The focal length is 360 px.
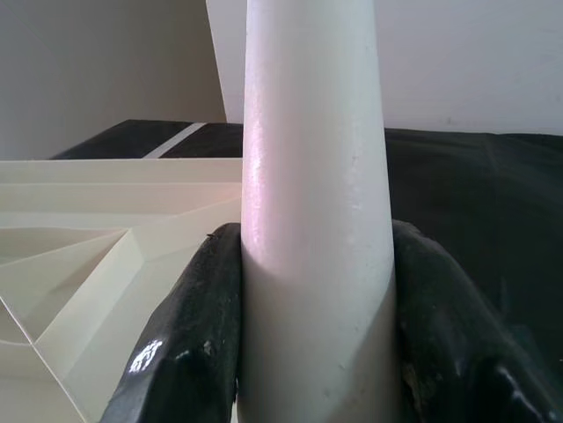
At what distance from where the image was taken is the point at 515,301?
0.242 meters

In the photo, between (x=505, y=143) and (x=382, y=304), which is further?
(x=505, y=143)

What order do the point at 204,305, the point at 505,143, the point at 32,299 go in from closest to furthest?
the point at 204,305 < the point at 32,299 < the point at 505,143

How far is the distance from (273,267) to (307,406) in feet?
0.083

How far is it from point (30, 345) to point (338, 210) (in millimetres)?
200

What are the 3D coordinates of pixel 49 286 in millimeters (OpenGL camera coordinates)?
(-171, -59, -259)

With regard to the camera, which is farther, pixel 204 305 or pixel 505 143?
pixel 505 143

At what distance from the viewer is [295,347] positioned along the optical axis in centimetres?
6.5

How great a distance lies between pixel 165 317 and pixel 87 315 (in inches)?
7.83

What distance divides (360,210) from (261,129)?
0.088 ft

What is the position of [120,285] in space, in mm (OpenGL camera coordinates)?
(-118, -57, -258)

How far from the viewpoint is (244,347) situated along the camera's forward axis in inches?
2.84

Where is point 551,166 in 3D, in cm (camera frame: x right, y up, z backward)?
(29.7, 4.3, -39.0)

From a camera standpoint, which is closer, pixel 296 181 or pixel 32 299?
pixel 296 181

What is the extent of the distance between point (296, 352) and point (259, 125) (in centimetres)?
4.6

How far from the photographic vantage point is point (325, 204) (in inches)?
2.66

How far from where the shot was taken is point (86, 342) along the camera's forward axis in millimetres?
214

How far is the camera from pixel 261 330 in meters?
0.069

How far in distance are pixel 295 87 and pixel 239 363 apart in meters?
0.058

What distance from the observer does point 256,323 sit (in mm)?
70

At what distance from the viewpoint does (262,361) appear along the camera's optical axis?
0.068 metres

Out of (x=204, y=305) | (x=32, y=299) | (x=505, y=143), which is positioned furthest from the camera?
(x=505, y=143)

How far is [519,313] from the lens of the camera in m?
0.232
